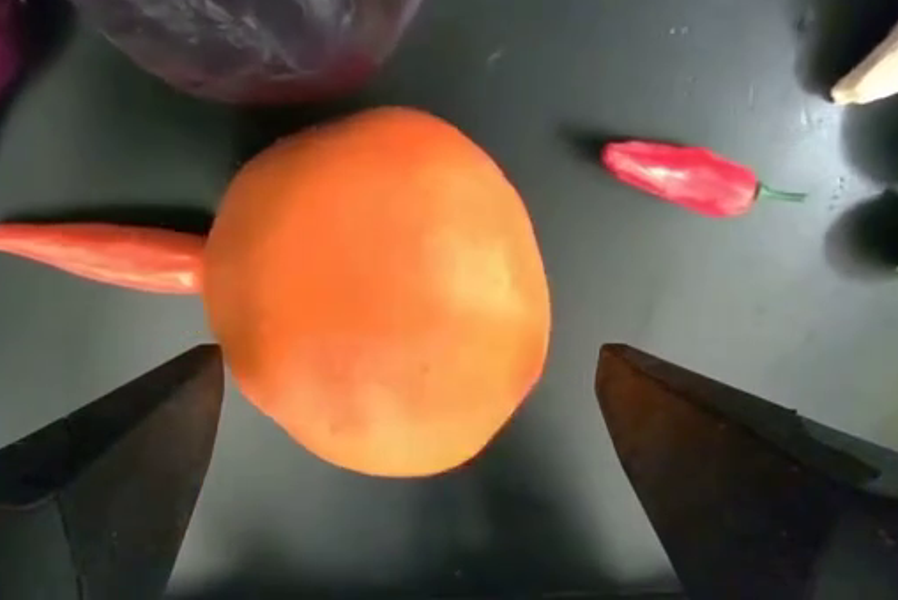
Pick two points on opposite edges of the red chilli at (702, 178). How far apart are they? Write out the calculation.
Actual size ≈ 1.6 cm
Edge pixels: (689, 208), (713, 153)
Size in the image = √((713 - 689)² + (208 - 153)²) = 60 px
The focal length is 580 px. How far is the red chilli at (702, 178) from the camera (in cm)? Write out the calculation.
Distance from the camera = focal length · actual size / size in the image = 580 · 1.6 / 60 = 15.5 cm
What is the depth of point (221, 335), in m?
0.109
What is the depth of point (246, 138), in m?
0.141
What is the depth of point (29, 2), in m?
0.122
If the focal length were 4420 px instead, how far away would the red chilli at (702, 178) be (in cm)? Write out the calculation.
Distance from the camera = focal length · actual size / size in the image = 4420 · 1.6 / 60 = 117.9 cm
